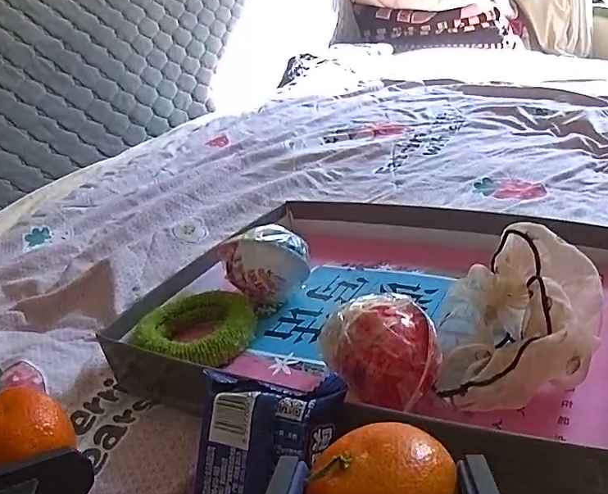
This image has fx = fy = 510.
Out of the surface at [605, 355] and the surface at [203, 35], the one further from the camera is the surface at [203, 35].
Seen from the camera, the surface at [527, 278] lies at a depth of 23.4 centimeters.
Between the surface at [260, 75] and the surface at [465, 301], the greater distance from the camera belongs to the surface at [260, 75].
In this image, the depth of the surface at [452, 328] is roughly 23.5 centimeters.
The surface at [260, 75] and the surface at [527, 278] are 126.0 centimeters apart.
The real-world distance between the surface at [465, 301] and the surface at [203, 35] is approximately 113.1 centimeters.
